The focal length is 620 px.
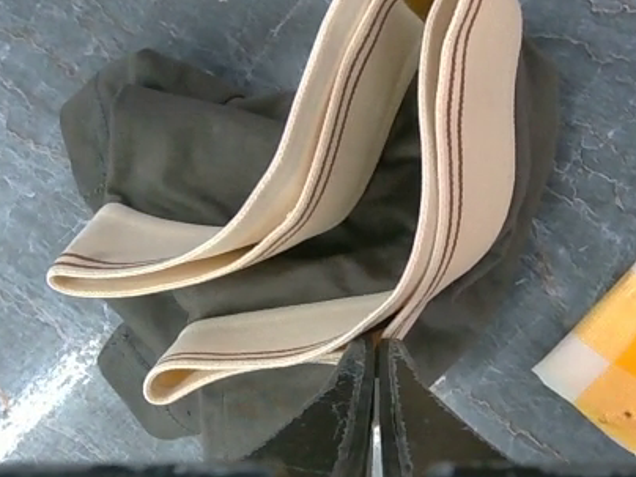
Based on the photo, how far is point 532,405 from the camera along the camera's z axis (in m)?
0.195

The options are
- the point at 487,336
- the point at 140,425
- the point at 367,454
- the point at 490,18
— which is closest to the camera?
the point at 367,454

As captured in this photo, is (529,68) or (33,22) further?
(33,22)

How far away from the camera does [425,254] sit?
0.132 meters

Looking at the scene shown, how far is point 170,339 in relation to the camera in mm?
215

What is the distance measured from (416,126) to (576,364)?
8.8 centimetres

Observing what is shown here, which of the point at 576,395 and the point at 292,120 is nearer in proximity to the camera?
the point at 292,120

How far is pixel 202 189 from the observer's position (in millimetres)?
186

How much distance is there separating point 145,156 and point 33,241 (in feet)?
0.307

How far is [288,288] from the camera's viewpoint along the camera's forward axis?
0.581ft

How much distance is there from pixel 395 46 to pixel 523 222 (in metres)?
0.069

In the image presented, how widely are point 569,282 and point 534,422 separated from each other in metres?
0.048

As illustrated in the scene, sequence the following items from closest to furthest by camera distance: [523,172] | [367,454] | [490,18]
[367,454] < [490,18] < [523,172]

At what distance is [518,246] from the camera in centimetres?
19.1

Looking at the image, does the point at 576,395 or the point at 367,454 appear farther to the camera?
the point at 576,395

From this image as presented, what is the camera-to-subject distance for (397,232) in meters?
0.184

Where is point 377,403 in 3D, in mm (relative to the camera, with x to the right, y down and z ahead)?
(10, 29, 105)

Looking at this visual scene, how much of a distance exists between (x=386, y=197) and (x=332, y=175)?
0.087 feet

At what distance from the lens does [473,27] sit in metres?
0.129

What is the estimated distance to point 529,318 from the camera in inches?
7.62

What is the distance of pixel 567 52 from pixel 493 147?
0.218 feet

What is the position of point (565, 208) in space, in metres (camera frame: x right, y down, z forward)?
(0.078, -0.010, 0.187)

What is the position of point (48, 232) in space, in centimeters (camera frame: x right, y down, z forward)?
(-10.4, -0.2, 25.2)
